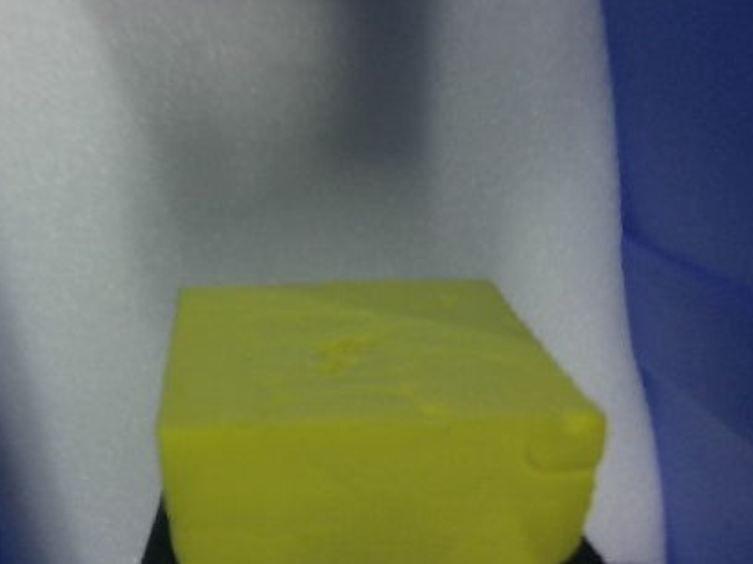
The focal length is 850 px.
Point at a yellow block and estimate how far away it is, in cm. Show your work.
Position in the image: (381, 452)
Edges: (164, 468), (594, 468)
Apparent span = 594 - 164 = 430 px
Actual span ≈ 5.6 cm
Distance from the camera = focal length * actual span / apparent span = 850 * 5.6 / 430 = 11.1 cm
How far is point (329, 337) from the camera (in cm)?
13.3
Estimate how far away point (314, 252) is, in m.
0.21
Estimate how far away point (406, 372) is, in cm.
12.1
